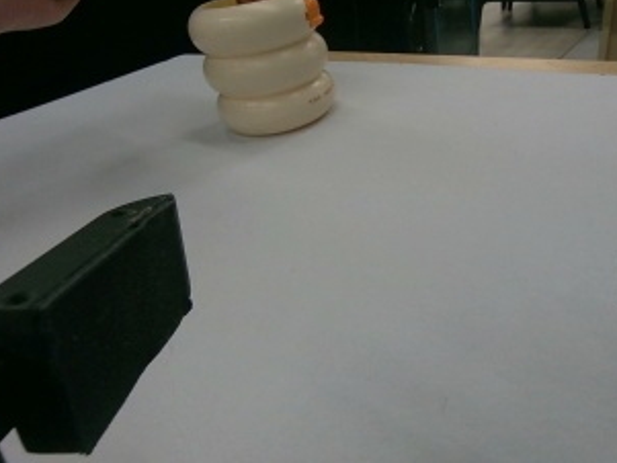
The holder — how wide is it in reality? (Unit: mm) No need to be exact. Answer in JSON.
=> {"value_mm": 100}
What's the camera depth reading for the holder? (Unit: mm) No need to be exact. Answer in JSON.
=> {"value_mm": 331}
